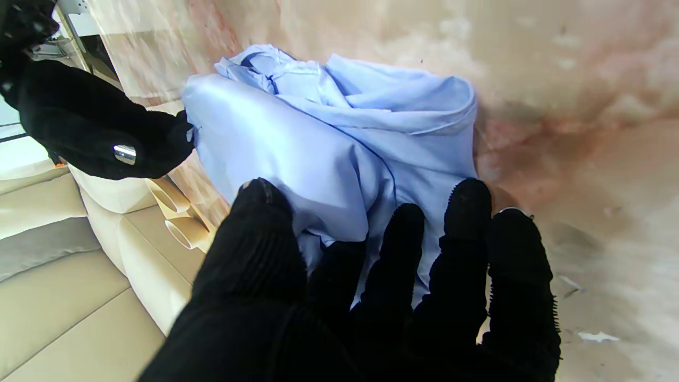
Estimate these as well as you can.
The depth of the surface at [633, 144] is 8.8 cm.
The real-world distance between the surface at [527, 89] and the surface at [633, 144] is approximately 3.5 cm.
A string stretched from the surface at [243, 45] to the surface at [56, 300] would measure 61.6 cm.
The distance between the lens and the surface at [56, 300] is 51.7 cm.
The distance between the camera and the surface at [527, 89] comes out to 10.1 cm.
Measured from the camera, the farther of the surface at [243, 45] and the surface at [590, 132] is the surface at [243, 45].
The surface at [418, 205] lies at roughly 14.7 cm from the camera.
